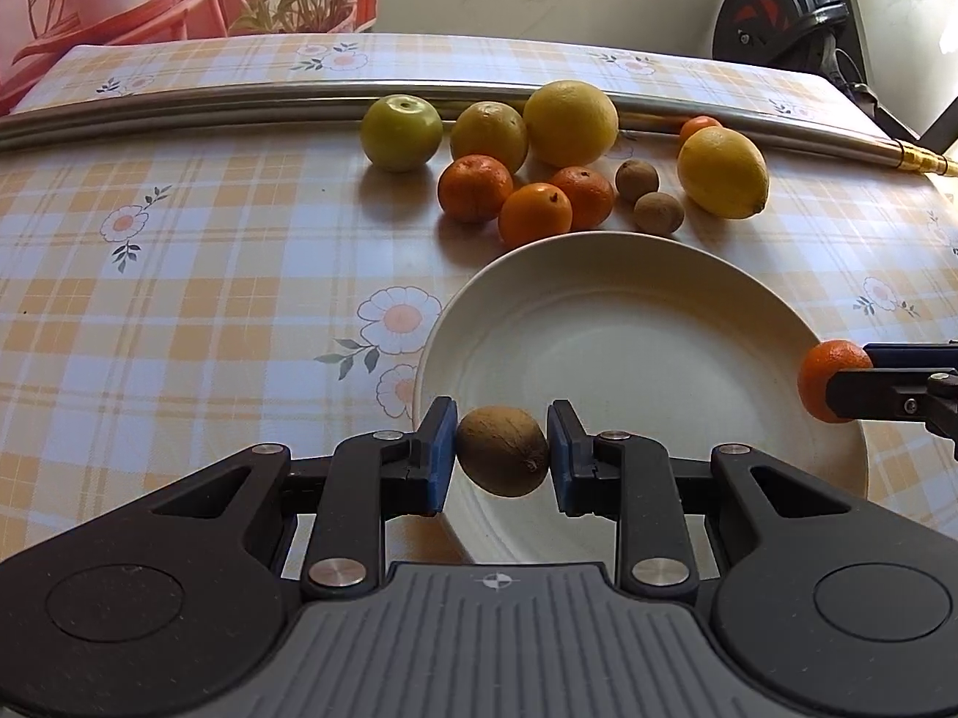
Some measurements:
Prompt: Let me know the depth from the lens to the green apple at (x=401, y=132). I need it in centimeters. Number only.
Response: 29.3

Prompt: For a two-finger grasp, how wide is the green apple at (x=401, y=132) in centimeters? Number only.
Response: 4.8

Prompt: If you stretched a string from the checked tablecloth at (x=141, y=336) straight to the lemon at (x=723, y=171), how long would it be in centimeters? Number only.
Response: 32.8

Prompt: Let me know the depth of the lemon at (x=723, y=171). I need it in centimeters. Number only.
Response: 30.5

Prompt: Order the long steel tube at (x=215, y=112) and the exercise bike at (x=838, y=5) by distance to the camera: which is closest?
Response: long steel tube

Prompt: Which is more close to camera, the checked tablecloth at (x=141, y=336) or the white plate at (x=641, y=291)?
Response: checked tablecloth

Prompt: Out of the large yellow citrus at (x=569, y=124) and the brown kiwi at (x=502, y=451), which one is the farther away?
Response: large yellow citrus

